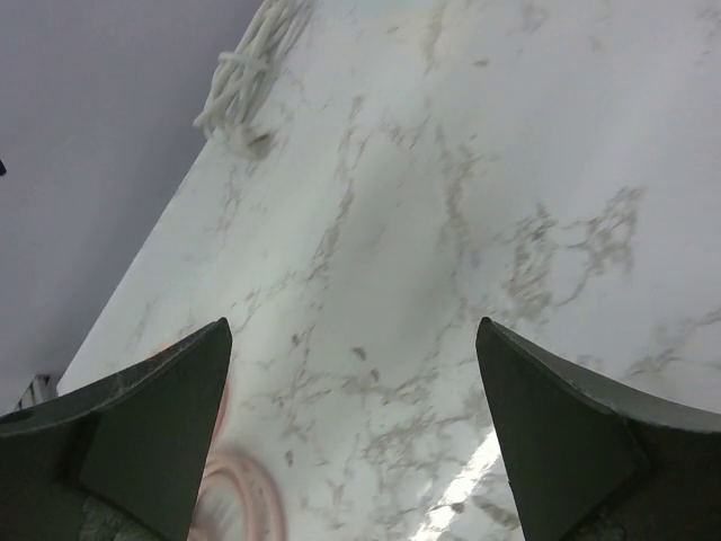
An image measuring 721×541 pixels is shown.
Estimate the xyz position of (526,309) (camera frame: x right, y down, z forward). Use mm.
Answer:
(96, 22, 251)

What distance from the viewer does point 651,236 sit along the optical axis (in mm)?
225

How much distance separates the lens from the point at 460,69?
332mm

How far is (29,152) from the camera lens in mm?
466

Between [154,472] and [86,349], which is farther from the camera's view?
[86,349]

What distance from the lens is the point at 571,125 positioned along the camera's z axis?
0.27 m

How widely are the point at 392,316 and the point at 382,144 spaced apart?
143 millimetres

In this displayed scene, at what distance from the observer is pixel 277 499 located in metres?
0.31

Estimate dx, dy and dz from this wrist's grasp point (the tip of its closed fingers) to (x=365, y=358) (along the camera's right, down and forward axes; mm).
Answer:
(7, 39, 153)

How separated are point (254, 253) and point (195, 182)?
0.16 m

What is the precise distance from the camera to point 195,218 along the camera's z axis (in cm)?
48.1

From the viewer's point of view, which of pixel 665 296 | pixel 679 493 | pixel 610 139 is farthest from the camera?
pixel 610 139

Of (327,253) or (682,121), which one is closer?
(682,121)

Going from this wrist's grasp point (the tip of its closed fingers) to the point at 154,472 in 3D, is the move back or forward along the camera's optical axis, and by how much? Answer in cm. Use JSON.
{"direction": "back", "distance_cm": 5.4}

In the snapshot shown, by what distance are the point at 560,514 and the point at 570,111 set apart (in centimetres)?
25.2

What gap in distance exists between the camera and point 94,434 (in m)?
0.07

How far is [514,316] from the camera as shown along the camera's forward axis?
25.3 cm

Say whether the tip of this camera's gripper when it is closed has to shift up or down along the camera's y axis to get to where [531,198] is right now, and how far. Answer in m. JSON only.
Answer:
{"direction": "up", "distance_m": 0.065}

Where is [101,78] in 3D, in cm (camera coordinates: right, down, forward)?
(-27.7, -20.8, 47.0)

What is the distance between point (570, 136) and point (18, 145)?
52.5cm

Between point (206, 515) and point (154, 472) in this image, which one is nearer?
point (154, 472)

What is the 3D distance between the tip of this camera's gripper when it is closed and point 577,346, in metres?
0.14

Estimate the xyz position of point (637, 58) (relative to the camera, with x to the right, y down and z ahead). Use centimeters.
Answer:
(16.5, -12.6, 25.8)

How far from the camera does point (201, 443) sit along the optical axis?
0.401 ft

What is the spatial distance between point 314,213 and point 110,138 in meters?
0.30

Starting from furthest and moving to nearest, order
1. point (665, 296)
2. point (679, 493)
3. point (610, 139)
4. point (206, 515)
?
point (206, 515) > point (610, 139) > point (665, 296) > point (679, 493)

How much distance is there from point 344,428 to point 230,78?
1.204ft
